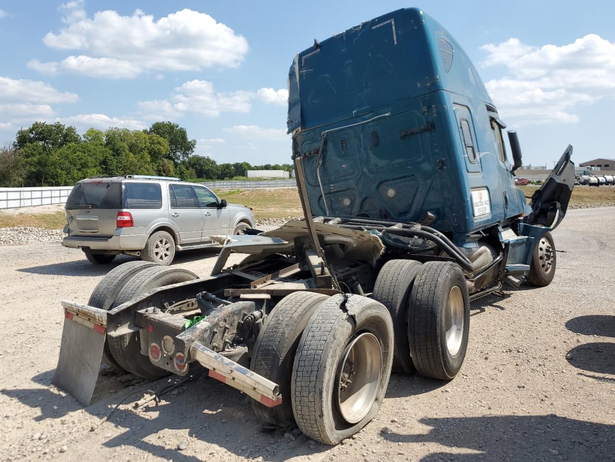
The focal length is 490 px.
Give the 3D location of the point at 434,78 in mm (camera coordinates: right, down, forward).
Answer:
(1463, -1752, 5604)

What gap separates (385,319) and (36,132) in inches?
3183

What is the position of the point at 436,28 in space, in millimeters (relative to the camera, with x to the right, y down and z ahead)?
(1547, -2431, 5828)

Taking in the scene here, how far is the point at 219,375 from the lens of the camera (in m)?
3.15

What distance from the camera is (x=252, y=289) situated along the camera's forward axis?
4.22m

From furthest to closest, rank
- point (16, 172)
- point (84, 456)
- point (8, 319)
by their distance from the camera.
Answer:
1. point (16, 172)
2. point (8, 319)
3. point (84, 456)

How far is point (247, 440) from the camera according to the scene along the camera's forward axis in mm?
3382

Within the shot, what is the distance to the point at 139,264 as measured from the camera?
195 inches

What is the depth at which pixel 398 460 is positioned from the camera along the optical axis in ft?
10.3

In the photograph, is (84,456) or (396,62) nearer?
(84,456)

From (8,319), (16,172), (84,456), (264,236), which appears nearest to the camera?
(84,456)

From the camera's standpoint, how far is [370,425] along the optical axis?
3650mm

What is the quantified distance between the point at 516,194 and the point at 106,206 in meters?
7.80

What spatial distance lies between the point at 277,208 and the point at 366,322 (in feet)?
89.1

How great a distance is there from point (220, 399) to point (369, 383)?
127 cm

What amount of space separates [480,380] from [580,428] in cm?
101

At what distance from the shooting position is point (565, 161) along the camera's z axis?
8790 mm

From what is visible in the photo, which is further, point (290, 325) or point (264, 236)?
point (264, 236)

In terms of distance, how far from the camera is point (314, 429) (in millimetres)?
3142

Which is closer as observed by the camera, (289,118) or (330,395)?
(330,395)

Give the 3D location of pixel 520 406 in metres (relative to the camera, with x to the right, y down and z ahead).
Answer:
(1.72, 1.42, 3.95)

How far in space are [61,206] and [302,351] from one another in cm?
2699

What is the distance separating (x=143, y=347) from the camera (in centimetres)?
381
